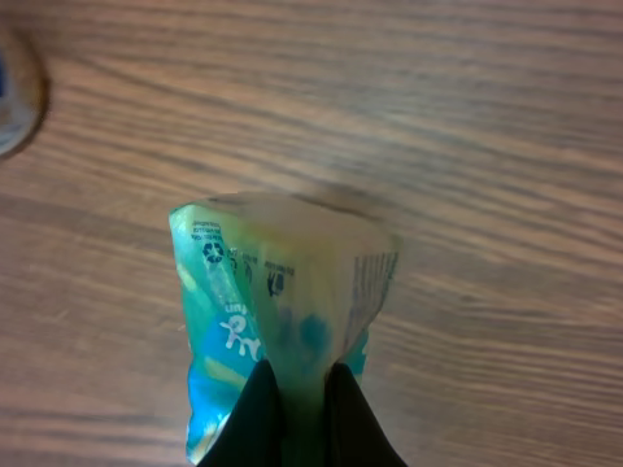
Find the distance between point (209,88) and the camera.
a: 19.3 centimeters
b: 9.1 centimeters
Answer: a
What's the camera's distance to point (340,34)?
a: 9.1 centimeters
b: 18.6 centimeters
c: 4.4 centimeters
d: 38.2 centimeters
Answer: b
Taking 30 centimeters as the threshold, is point (99,287) beyond it from the camera?
a: Yes
b: No
Answer: b
So how far away from us is point (56,131) in this picture?
a: 20.0 centimeters
b: 29.0 centimeters
c: 60.9 centimeters
d: 42.0 centimeters
Answer: a
Is point (0,160) in excess of 40 centimeters from the lens?
a: No
b: Yes
Answer: a
